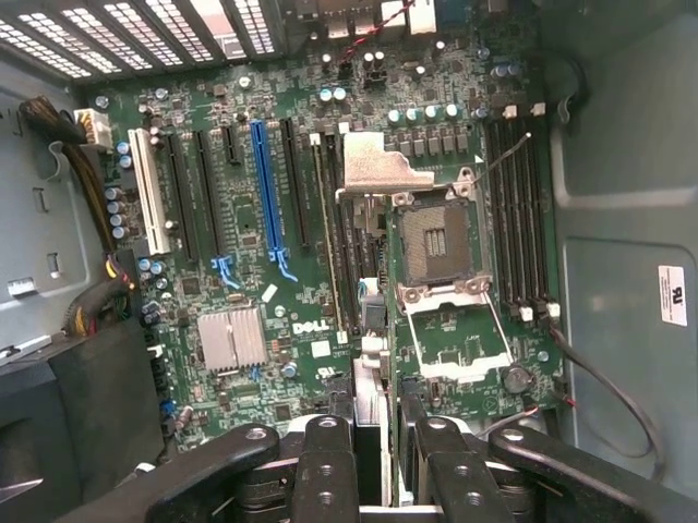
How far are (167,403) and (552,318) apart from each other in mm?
293

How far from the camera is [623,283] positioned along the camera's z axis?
25.5 cm

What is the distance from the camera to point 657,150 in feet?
0.72

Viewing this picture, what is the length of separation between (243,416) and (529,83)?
0.33 meters

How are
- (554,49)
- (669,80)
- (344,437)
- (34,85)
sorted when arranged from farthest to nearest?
(554,49)
(34,85)
(669,80)
(344,437)

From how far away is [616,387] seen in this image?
0.830ft

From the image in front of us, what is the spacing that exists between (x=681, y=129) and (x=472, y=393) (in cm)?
21.9

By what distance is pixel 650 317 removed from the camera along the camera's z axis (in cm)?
23.6

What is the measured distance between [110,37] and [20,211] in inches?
4.23

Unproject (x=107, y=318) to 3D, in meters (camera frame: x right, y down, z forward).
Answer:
(-0.148, 0.032, 0.263)

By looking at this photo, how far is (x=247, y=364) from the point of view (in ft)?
1.03

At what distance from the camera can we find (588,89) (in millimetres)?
268

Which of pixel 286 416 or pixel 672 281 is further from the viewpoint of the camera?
pixel 286 416

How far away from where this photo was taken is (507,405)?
335 mm

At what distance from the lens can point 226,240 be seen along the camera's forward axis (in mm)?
311

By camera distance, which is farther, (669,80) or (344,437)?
(669,80)

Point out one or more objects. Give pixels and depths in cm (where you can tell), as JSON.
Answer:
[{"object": "open processor socket", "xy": [437, 244], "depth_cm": 31.6}, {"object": "silver heatsink", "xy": [231, 336], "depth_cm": 30.9}, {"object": "card", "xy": [371, 381]}]

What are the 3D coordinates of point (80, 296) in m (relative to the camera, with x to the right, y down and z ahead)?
(-0.156, 0.017, 0.248)
